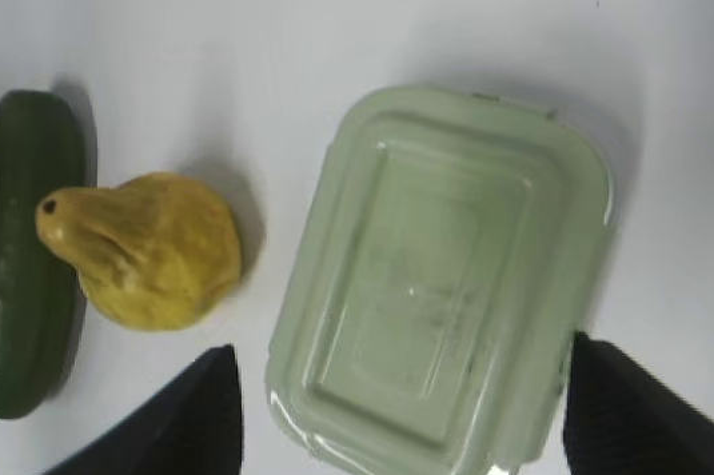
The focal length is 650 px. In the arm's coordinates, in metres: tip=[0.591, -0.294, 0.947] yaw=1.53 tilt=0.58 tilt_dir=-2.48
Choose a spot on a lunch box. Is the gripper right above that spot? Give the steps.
Lunch box: pixel (435, 290)
Where the gripper would land: (513, 333)
Error right in the picture ≈ -0.026 m
Error up in the picture ≈ 0.013 m
Picture right, in the arm's axes = (cos(yaw), sin(yaw)) = (cos(1.53), sin(1.53)) = (0.041, 0.999)
Picture up, in the arm's axes = (-sin(yaw), cos(yaw)) = (-0.999, 0.041)
Move = error right · picture right + error up · picture up = -0.026 · (0.041, 0.999) + 0.013 · (-0.999, 0.041) = (-0.014, -0.025) m
Target = tip + move = (0.591, -0.294) + (-0.014, -0.025) = (0.577, -0.319) m
Length of the move = √((-0.014)² + (-0.025)²) = 0.029 m
Lined up (within 0.02 m)? 0.029 ≥ 0.02, so no
